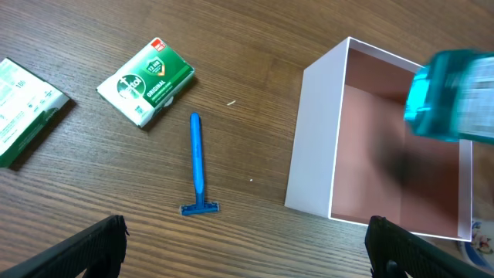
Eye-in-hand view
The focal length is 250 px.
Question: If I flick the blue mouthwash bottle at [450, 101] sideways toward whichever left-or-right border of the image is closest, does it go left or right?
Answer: Right.

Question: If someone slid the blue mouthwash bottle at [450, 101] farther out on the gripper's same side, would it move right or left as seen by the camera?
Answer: Right.

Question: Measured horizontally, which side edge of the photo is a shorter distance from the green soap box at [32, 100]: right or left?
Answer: Left.

